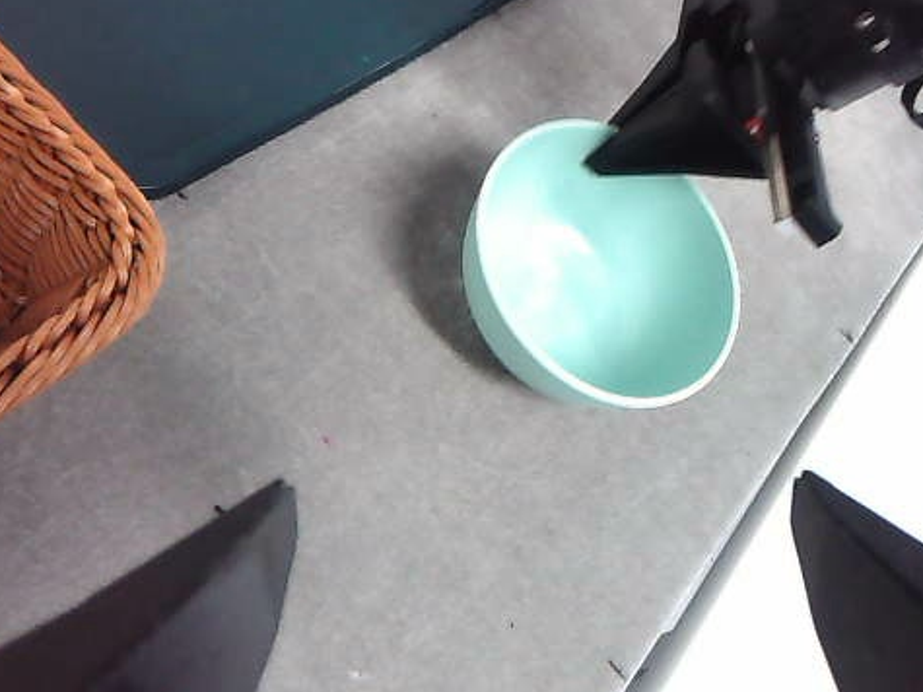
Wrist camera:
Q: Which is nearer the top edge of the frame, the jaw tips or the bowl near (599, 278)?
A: the bowl near (599, 278)
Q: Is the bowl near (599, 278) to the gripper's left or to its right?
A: right
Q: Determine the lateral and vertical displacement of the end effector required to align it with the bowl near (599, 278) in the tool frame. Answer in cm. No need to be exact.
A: right by 2, down by 7
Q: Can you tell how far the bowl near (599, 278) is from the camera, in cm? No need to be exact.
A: 41
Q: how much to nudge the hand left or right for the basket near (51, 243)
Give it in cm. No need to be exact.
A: left by 16
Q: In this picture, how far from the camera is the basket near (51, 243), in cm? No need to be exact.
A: 28
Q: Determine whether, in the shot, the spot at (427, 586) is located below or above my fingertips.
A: below
